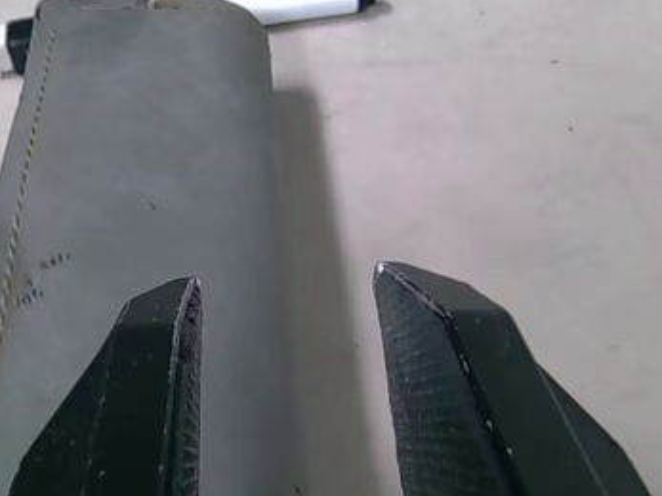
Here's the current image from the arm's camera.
- the depth at the surface at 460,165, in millimeters? Use a full sentence.
- The image puts the surface at 460,165 at a depth of 189 mm.
- the depth at the surface at 607,113, in millimeters? Use a full sentence.
- The image puts the surface at 607,113 at a depth of 199 mm.
- the depth at the surface at 96,443, in millimeters? Use a full sentence.
- The image puts the surface at 96,443 at a depth of 63 mm.
- the depth at the surface at 496,136, in millimeters? Use a full sentence.
- The image puts the surface at 496,136 at a depth of 195 mm.
- the depth at the surface at 119,151, in millimeters? Use a full sentence.
- The image puts the surface at 119,151 at a depth of 147 mm.
- the depth at the surface at 521,69, in millimeters? Use a full sentence.
- The image puts the surface at 521,69 at a depth of 209 mm.
- What is the depth value of the surface at 205,35, in millimeters? Use a full sentence.
- The estimated depth of the surface at 205,35 from the camera is 172 mm.
- If you stretched a string from the surface at 521,69 straight to the surface at 205,35, how long would it be, in millimeters? Use a full sentence.
- The vector from the surface at 521,69 to the surface at 205,35 has a length of 87 mm.
